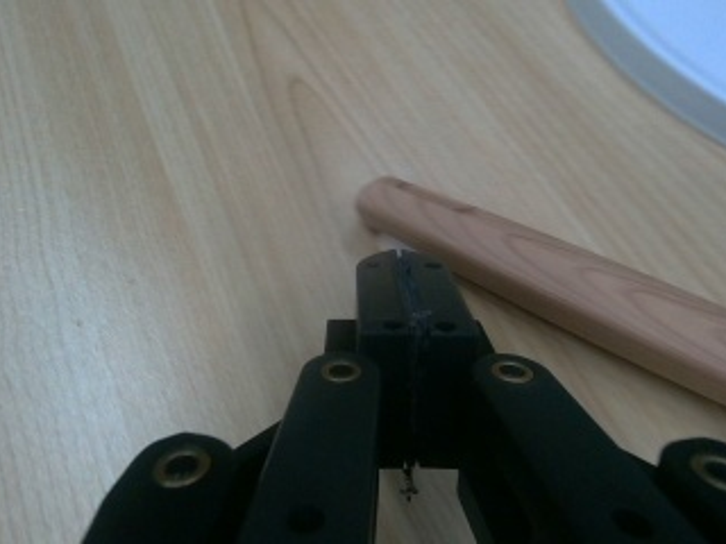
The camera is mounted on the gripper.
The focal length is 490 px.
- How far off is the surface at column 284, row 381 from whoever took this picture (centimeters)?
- The depth is 11.1 cm.
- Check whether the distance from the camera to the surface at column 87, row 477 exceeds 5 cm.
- Yes.
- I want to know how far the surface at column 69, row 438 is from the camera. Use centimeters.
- 10.0 cm or so.
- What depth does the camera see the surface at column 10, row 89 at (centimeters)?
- It's about 14.0 cm away.
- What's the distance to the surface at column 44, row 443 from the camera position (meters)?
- 0.099 m, roughly.
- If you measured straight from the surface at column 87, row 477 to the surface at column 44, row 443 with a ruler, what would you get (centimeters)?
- I get 1.2 cm.
